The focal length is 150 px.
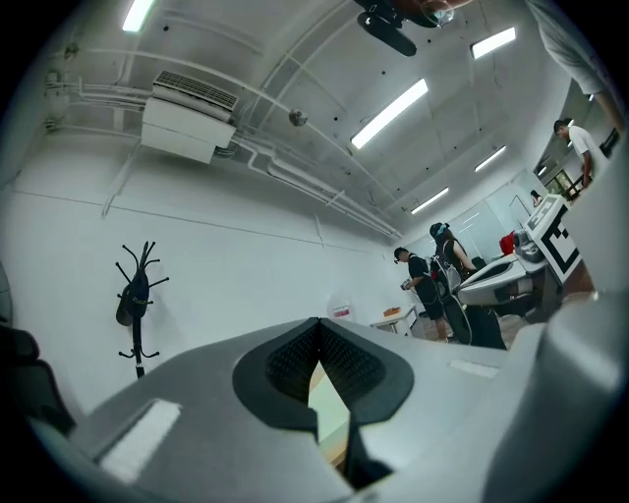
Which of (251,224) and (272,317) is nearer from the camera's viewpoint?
(272,317)

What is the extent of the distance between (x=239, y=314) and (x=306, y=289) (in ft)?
2.532

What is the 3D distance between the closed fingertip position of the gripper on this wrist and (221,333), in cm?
120.6

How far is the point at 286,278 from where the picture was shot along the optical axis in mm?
1533

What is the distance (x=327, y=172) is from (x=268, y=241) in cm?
161.7

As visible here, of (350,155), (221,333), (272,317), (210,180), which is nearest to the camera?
(221,333)

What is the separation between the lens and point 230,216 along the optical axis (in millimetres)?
1424

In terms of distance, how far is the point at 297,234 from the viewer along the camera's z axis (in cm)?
199.5

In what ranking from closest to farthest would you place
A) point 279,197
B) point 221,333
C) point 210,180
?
point 221,333
point 210,180
point 279,197

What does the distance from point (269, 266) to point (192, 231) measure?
80.5 cm

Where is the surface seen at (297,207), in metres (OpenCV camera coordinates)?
(-0.307, -0.632, 2.303)

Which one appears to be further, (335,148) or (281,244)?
(335,148)

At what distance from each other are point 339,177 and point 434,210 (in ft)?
10.811

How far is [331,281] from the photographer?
6.494 ft

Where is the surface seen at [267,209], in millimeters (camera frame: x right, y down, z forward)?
(-637, -493, 1853)

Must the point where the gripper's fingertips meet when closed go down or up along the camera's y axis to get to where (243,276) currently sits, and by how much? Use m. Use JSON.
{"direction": "down", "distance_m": 0.207}

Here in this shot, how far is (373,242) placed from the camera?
12.642 feet

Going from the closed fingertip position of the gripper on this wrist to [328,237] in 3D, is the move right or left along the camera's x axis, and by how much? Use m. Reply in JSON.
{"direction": "right", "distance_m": 0.196}

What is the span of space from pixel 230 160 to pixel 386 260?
4.098 metres

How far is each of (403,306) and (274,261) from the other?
3476mm

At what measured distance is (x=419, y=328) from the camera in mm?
2541

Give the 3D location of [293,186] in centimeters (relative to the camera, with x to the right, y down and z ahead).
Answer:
(-30.3, -80.2, 184.3)

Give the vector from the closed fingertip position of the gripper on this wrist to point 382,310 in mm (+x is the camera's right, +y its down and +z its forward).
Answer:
(1227, 1136, 2402)

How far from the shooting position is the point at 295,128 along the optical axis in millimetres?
1867

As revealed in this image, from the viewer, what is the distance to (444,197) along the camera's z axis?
3.619 meters

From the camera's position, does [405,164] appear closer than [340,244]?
No

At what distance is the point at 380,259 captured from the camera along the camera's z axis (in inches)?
141.00
